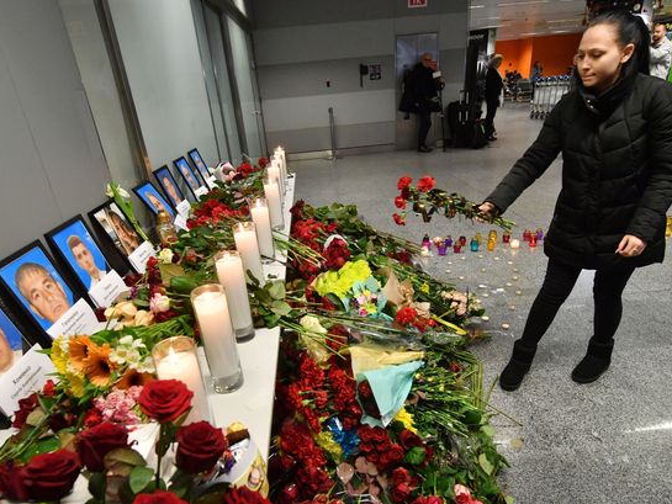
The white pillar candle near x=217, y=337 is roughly 0.07 m across.
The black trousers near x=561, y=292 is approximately 0.35 m in width.
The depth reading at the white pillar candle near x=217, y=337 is 1.17 m.
